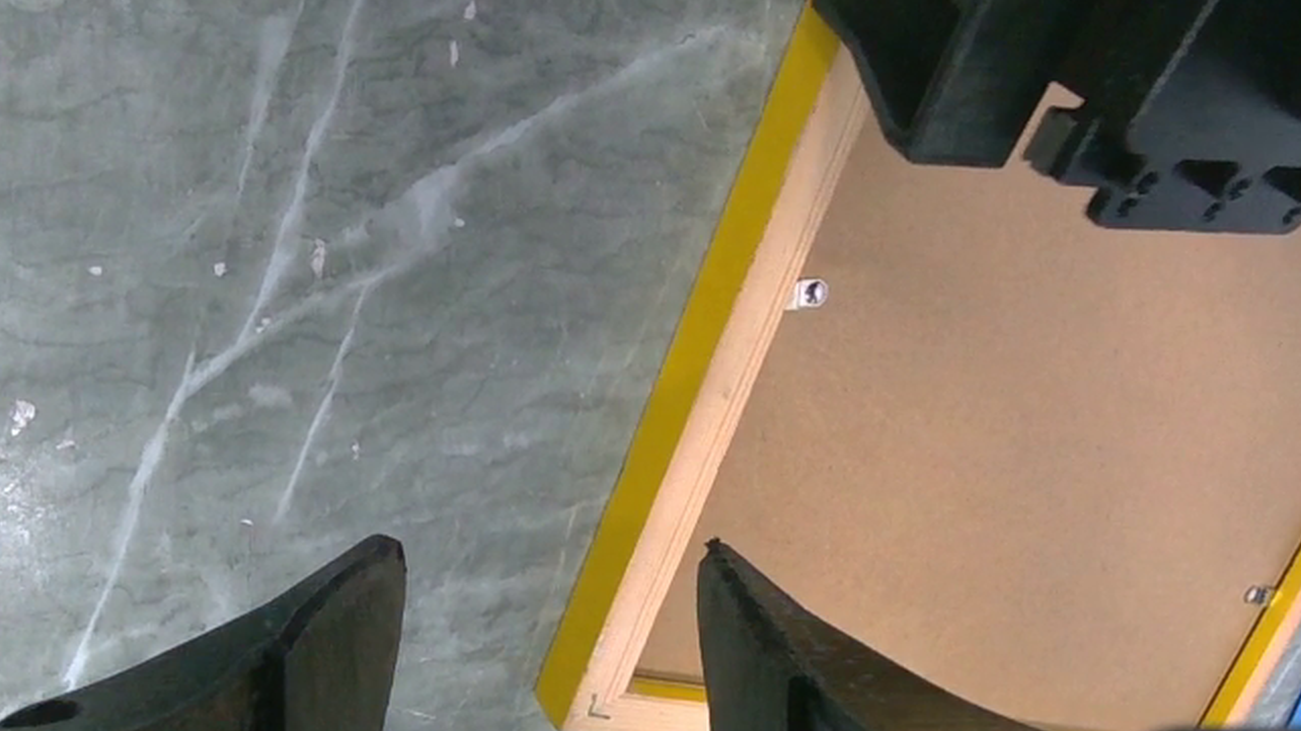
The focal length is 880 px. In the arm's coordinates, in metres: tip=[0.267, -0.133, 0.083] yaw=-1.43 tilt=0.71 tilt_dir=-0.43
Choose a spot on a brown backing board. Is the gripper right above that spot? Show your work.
Brown backing board: pixel (1060, 410)
Going straight down, the gripper lands at: (433, 437)
Offset right in the image ≈ 0.211 m
Offset up in the image ≈ -0.012 m, ignoring height (the point only appears above the landing spot because of the viewpoint)
Image right, in the arm's axes = (cos(yaw), sin(yaw)) = (cos(-1.43), sin(-1.43)) = (0.140, -0.990)
Image up, in the arm's axes = (-sin(yaw), cos(yaw)) = (0.990, 0.140)
Move = offset right × image right + offset up × image up = 0.211 × (0.140, -0.990) + (-0.012) × (0.990, 0.140) = (0.018, -0.211) m
Goal = tip + move = (0.267, -0.133) + (0.018, -0.211) = (0.285, -0.344) m
Length of the move = √(0.018² + (-0.211)²) = 0.212 m
Lined up (within 0.02 m)? 0.212 ≥ 0.02, so no
